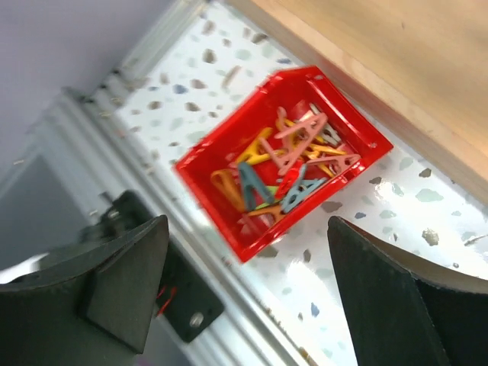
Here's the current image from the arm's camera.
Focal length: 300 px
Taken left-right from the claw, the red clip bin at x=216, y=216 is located 3.1 centimeters to the left.
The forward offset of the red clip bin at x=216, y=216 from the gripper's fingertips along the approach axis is 7.8 centimeters.
